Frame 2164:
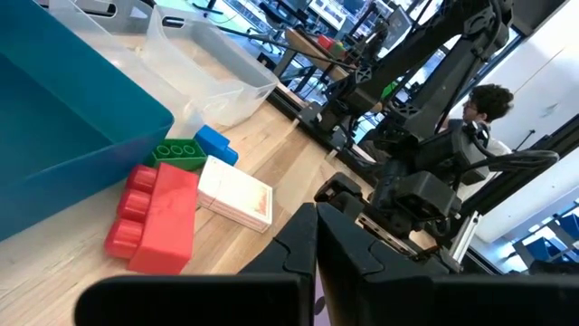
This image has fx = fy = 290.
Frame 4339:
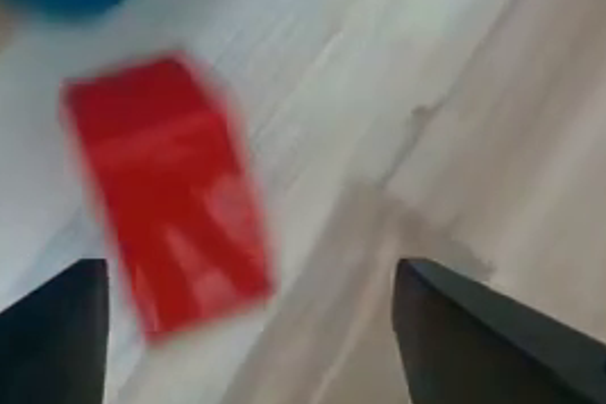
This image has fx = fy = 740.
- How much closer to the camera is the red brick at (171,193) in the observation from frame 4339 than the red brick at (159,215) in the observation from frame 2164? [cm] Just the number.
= 8.6
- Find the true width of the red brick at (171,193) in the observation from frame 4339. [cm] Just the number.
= 3.0
